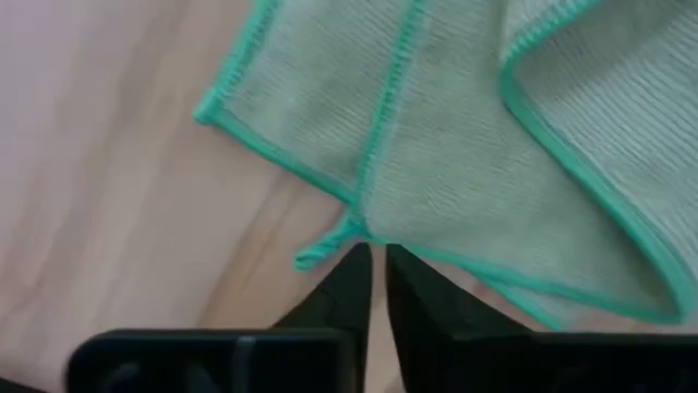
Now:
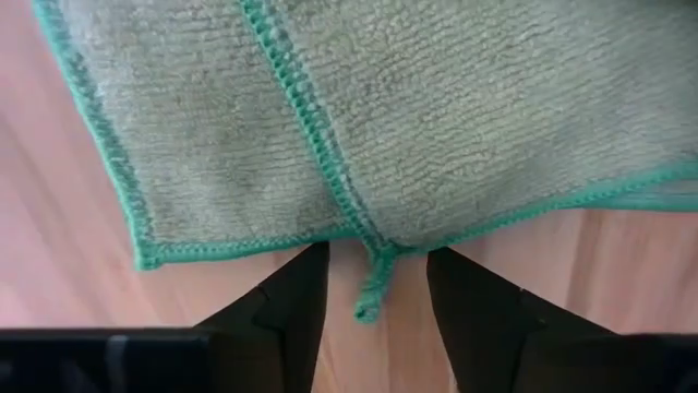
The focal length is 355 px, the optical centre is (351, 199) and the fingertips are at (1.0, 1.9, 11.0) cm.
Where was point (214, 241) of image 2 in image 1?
[261, 137]
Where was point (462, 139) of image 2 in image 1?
[451, 187]
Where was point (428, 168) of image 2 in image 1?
[422, 188]
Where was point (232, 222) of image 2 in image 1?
[286, 134]
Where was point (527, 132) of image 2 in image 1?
[482, 208]
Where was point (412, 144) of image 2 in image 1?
[424, 169]
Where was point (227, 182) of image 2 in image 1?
[307, 108]
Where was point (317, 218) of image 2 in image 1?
[336, 171]
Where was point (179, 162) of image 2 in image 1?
[292, 74]
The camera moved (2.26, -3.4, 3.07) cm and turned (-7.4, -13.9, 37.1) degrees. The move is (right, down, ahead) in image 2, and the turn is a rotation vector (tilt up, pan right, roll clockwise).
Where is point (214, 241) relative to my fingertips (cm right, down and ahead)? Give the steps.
In image 1: (261, 137)
Lens distortion: small
With the camera's turn undone = (261, 137) rotated by (7.4, 13.9, -37.1) degrees = (310, 135)
Disparity in y = 135 - 241 = -106 px
Pixels from centre = 135 - 199 = -64 px
Depth = (focal length * move down - pixels from centre * move ahead) / disparity = (355 * (-3.4) - (-64) * 3.07) / (-106) = (-1207 - (-196.48)) / (-106) = -1010.52 / (-106) = 9.5 cm
Right of the camera = (x - centre x) * depth / focal length = (214 - 351) * 9.5 / 355 = -3.7 cm
Down from the camera = (y - centre y) * depth / focal length = (241 - 199) * 9.5 / 355 = 1.1 cm
Offset = (right, down, depth) - fingertips = (-3.7, 1.1, 9.5) - (1.0, 1.9, 11.0) = (-4.7, -0.8, -1.5) cm
Is that point where the fingertips would close? maybe
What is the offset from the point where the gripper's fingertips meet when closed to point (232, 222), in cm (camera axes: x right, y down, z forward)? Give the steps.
In image 1: (286, 134)
Lens distortion: small
With the camera's turn undone = (286, 134) rotated by (7.4, 13.9, -37.1) degrees = (326, 117)
Disparity in y = 117 - 222 = -105 px
Pixels from centre = 117 - 199 = -82 px
Depth = (focal length * move down - pixels from centre * move ahead) / disparity = (355 * (-3.4) - (-82) * 3.07) / (-105) = (-1207 - (-251.74)) / (-105) = -955.26 / (-105) = 9.1 cm
Right of the camera = (x - centre x) * depth / focal length = (232 - 351) * 9.1 / 355 = -3.1 cm
Down from the camera = (y - centre y) * depth / focal length = (222 - 199) * 9.1 / 355 = 0.6 cm
Offset = (right, down, depth) - fingertips = (-3.1, 0.6, 9.1) - (1.0, 1.9, 11.0) = (-4.1, -1.3, -1.9) cm
Is that point where the fingertips would close? no
